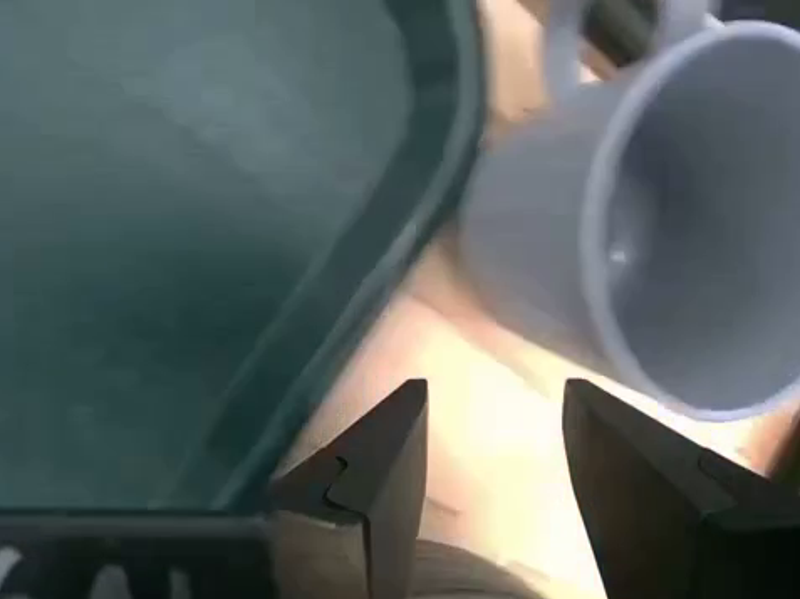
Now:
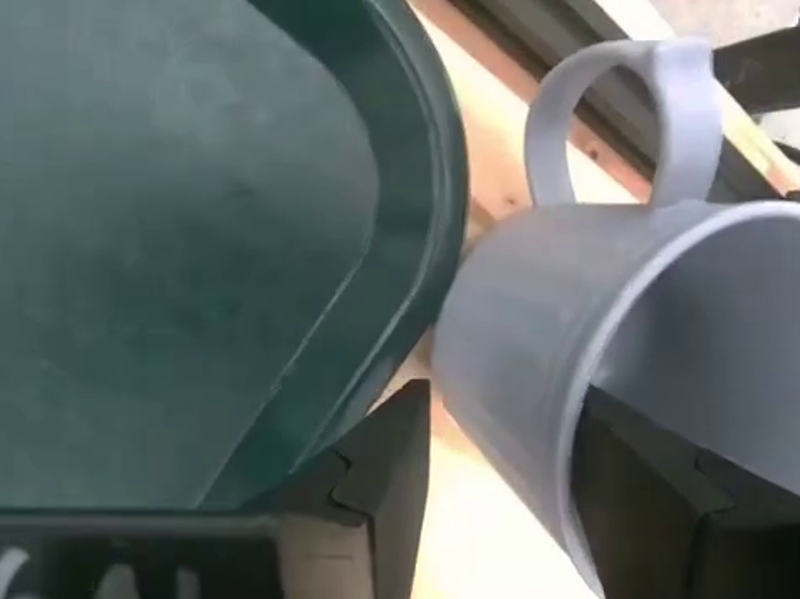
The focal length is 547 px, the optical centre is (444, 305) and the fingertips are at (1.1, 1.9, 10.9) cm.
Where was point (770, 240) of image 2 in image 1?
[747, 69]
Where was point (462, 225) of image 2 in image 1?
[482, 115]
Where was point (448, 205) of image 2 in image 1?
[475, 84]
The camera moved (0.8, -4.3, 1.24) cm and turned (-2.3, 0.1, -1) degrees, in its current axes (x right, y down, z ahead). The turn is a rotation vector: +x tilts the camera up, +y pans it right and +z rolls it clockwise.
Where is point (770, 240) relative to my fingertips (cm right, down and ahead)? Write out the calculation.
Match in image 1: (747, 69)
Lens distortion: small
Without the rotation = (747, 69) rotated by (2.3, -0.1, 1) degrees = (756, 48)
Parallax in y = 48 - 240 = -192 px
Pixels from centre = 48 - 305 = -257 px
Depth = (focal length · move down - pixels from centre · move ahead) / parallax = (547 · (-4.3) - (-257) · 1.24) / (-192) = (-2352.1 - (-318.68)) / (-192) = -2033.42 / (-192) = 10.6 cm
Right of the camera = (x - centre x) · depth / focal length = (770 - 444) · 10.6 / 547 = 6.3 cm
Down from the camera = (y - centre y) · depth / focal length = (240 - 305) · 10.6 / 547 = -1.3 cm
Offset = (right, down, depth) - fingertips = (6.3, -1.3, 10.6) - (1.1, 1.9, 10.9) = (5.2, -3.2, -0.3) cm
Would closing now pinch that exact spot? no
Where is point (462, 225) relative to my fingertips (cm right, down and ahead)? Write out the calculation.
Match in image 1: (482, 115)
Lens distortion: small
Without the rotation = (482, 115) rotated by (2.3, -0.1, 1) degrees = (485, 91)
Parallax in y = 91 - 225 = -134 px
Pixels from centre = 91 - 305 = -214 px
Depth = (focal length · move down - pixels from centre · move ahead) / parallax = (547 · (-4.3) - (-214) · 1.24) / (-134) = (-2352.1 - (-265.36)) / (-134) = -2086.74 / (-134) = 15.6 cm
Right of the camera = (x - centre x) · depth / focal length = (462 - 444) · 15.6 / 547 = 0.5 cm
Down from the camera = (y - centre y) · depth / focal length = (225 - 305) · 15.6 / 547 = -2.3 cm
Offset = (right, down, depth) - fingertips = (0.5, -2.3, 15.6) - (1.1, 1.9, 10.9) = (-0.6, -4.2, 4.7) cm
Would closing now pinch that exact spot? no
